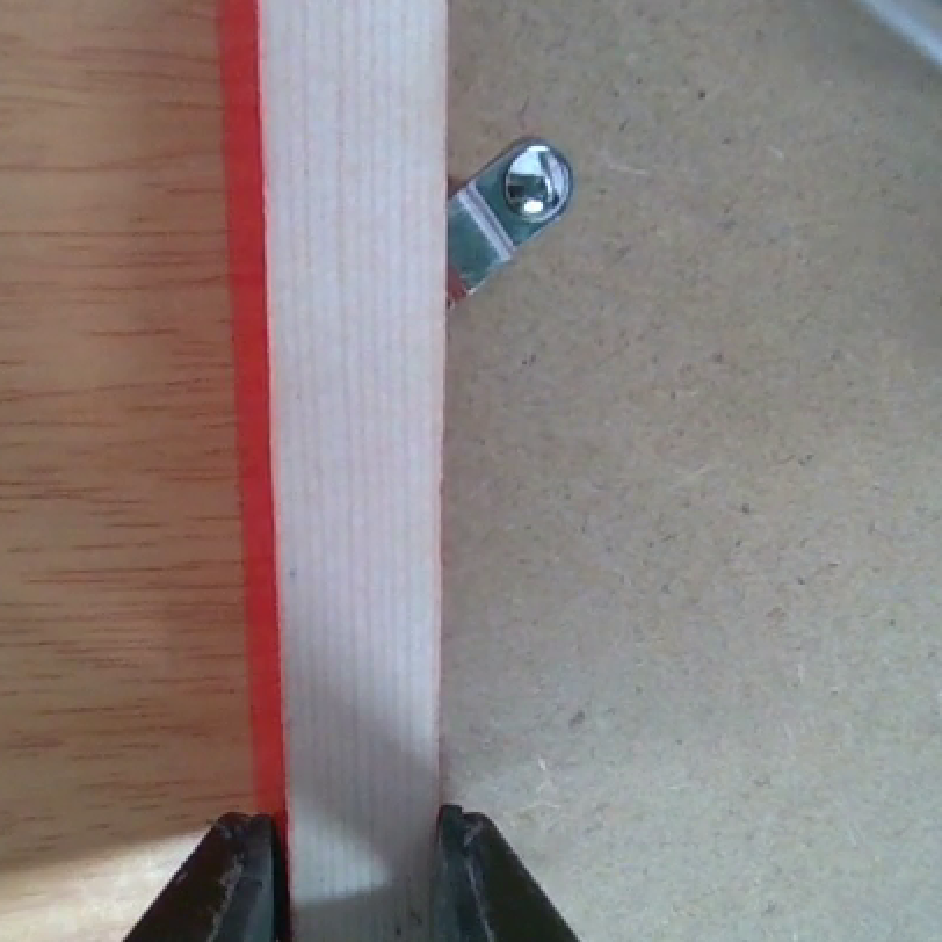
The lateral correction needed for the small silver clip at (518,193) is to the right.
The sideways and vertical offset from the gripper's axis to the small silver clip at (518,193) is 1.6cm to the right and 6.4cm up.
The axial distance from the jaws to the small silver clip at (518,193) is 2.7cm.
